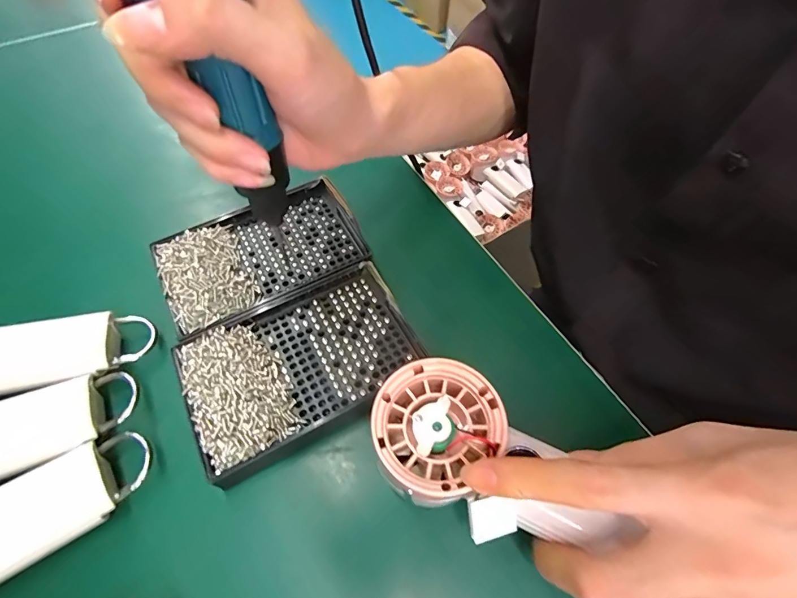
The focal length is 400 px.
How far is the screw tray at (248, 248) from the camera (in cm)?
28.7
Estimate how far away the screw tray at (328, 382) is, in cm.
24.4
